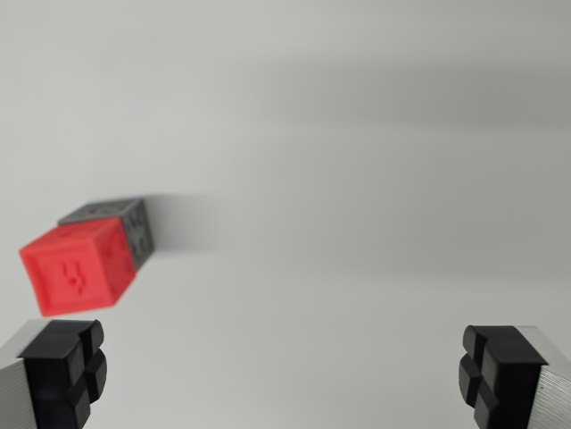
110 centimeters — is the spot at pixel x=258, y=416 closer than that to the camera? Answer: yes
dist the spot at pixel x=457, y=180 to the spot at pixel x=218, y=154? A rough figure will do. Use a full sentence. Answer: distance from the spot at pixel x=457, y=180 to the spot at pixel x=218, y=154 is roughly 22 centimeters
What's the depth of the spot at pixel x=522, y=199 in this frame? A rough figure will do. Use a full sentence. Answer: The distance between the lens and the spot at pixel x=522, y=199 is 42 centimeters.
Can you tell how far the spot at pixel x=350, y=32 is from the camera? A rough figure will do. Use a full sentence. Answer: The image puts the spot at pixel x=350, y=32 at a depth of 38 centimeters.
